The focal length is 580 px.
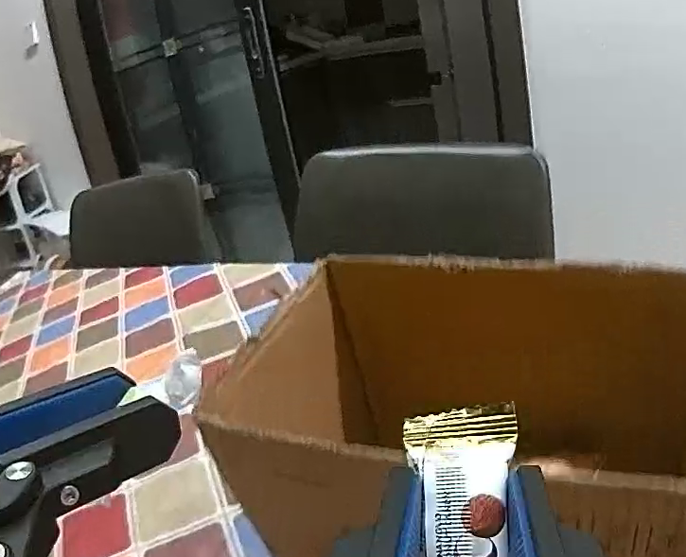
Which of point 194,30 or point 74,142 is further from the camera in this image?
point 74,142

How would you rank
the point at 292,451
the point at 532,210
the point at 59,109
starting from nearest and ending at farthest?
the point at 292,451 → the point at 532,210 → the point at 59,109

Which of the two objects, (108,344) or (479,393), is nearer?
(479,393)

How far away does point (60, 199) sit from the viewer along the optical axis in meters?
2.147

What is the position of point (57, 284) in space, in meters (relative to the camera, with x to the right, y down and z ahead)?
(-0.529, 0.001, 0.981)

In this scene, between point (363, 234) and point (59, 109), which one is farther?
point (59, 109)

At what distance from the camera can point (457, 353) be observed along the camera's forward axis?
13.80 inches

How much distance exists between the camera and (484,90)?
4.623ft

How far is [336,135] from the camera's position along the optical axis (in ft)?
12.320

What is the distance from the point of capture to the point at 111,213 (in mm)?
1038

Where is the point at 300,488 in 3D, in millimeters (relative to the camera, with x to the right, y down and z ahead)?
(-21, 91, 246)

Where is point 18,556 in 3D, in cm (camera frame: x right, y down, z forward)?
(-6.1, 4.6, 8.4)

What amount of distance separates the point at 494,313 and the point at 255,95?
1492 mm

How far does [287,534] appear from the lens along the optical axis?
281mm

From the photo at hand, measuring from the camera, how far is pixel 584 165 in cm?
126.5

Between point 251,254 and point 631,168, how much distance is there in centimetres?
128.5

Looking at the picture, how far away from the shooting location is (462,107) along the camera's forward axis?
1553mm

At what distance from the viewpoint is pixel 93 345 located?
71.1 cm

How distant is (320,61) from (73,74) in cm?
187.7

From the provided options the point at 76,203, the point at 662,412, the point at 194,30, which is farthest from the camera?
the point at 194,30

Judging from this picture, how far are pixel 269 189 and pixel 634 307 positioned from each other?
165.9 cm

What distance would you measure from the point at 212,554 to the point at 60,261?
1.872m

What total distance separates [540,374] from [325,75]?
352.1 centimetres
